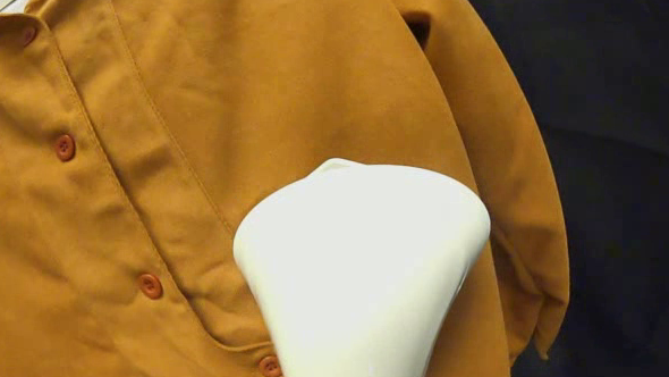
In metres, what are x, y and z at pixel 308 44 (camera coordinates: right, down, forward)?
(-0.013, -0.081, 0.167)

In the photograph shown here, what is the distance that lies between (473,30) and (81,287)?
273 mm

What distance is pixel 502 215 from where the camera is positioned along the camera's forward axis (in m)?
0.219

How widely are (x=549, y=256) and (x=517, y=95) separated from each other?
130 millimetres

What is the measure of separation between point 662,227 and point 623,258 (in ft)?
0.381

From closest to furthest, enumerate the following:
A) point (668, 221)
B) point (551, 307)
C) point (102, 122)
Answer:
point (102, 122)
point (551, 307)
point (668, 221)

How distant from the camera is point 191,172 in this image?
0.174 meters

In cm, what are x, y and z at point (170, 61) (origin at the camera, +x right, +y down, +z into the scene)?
(-8.0, -7.8, 16.4)

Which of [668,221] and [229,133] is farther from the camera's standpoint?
[668,221]

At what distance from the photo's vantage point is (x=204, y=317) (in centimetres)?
18.1

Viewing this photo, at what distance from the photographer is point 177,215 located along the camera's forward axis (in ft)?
0.574

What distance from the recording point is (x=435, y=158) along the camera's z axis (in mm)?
181

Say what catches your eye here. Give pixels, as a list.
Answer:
- smooth white plastic garment steamer (361, 311)

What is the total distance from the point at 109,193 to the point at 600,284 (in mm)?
756

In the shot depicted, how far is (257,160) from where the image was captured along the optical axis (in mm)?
176

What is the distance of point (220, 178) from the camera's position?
0.576 feet

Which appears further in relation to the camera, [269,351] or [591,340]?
[591,340]

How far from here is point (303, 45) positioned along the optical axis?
0.168 m
